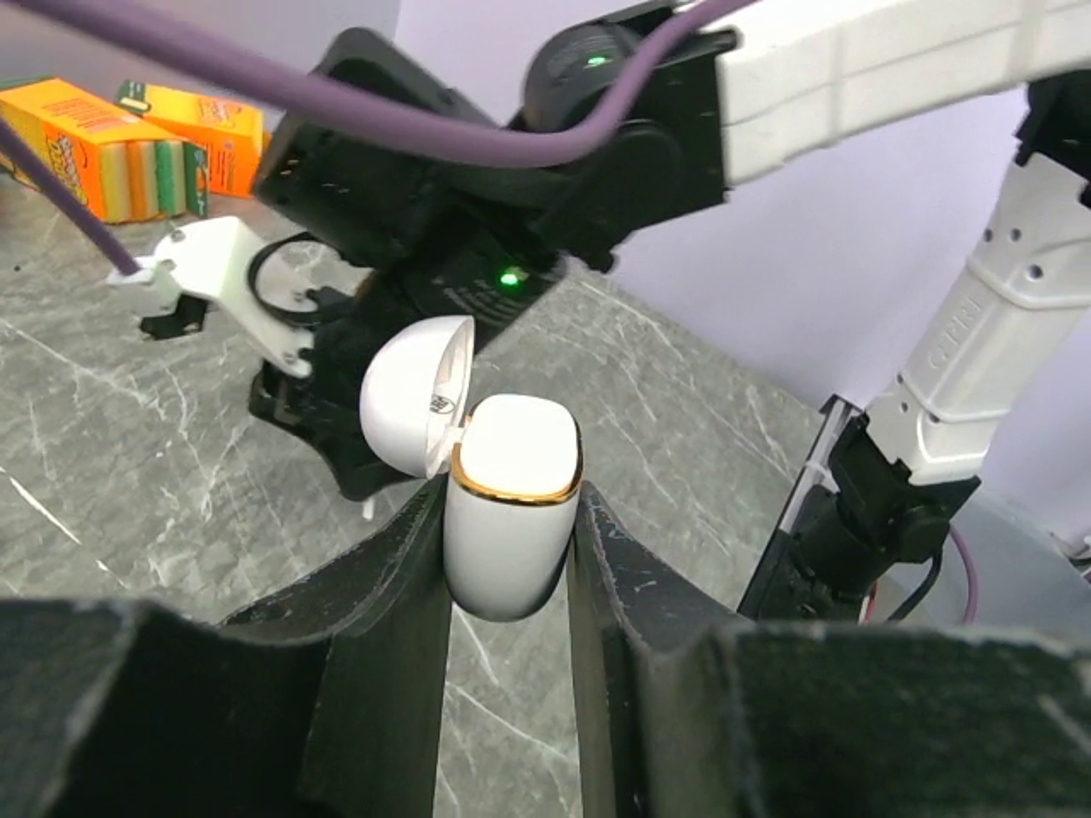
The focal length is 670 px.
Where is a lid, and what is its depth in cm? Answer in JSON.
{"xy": [415, 391], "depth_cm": 12.4}
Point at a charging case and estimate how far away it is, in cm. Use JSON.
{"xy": [508, 455], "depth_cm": 11.2}
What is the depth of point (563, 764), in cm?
36.5
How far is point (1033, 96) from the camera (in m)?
0.311
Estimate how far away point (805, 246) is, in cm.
71.4
